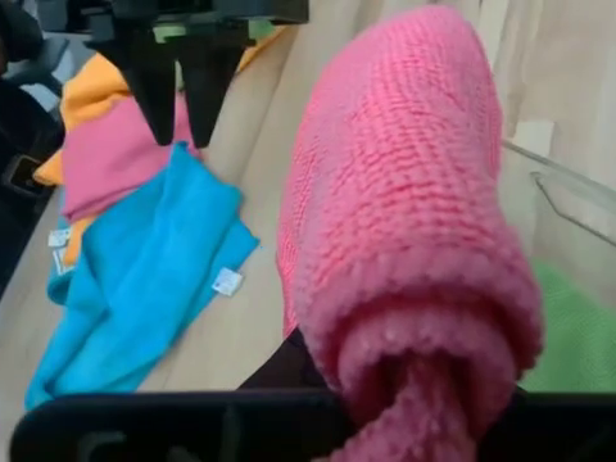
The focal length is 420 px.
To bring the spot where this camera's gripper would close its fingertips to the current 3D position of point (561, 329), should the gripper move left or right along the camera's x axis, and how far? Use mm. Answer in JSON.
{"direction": "right", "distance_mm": 116}

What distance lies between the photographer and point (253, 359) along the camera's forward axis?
318mm

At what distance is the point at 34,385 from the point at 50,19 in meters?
0.308

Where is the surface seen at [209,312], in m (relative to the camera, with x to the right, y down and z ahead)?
(-0.083, 0.069, 0.354)

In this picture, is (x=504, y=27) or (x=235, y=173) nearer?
(x=504, y=27)

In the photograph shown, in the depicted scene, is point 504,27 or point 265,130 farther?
point 265,130

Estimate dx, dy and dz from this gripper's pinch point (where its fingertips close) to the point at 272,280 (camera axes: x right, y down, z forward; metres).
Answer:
(-0.042, 0.021, 0.228)

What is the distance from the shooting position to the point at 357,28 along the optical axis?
0.398 meters

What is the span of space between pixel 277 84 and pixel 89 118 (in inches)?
9.46

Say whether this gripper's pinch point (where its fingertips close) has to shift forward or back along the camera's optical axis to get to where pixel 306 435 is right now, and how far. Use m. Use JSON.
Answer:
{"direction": "back", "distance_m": 0.073}

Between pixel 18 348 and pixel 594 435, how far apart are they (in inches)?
22.67

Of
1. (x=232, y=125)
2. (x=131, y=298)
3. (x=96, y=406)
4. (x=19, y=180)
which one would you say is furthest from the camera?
(x=19, y=180)

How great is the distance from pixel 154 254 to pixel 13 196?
1.034 feet

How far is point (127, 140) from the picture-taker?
43.8 centimetres

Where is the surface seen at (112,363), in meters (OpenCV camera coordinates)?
(-0.167, 0.114, 0.359)

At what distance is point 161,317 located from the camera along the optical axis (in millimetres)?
354

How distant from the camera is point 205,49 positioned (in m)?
0.246

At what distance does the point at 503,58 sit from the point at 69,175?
0.424 meters

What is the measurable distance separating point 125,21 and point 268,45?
0.223 meters

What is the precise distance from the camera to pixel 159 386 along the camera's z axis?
1.149 feet

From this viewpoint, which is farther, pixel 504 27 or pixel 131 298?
pixel 131 298

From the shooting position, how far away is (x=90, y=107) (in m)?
0.511

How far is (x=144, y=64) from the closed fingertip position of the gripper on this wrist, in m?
0.240

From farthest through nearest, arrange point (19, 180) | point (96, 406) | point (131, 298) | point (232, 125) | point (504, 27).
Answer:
point (19, 180) → point (232, 125) → point (131, 298) → point (504, 27) → point (96, 406)

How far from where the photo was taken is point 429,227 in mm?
61

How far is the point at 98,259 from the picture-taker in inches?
16.33

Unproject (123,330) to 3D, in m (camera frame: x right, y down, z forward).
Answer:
(-0.160, 0.087, 0.366)
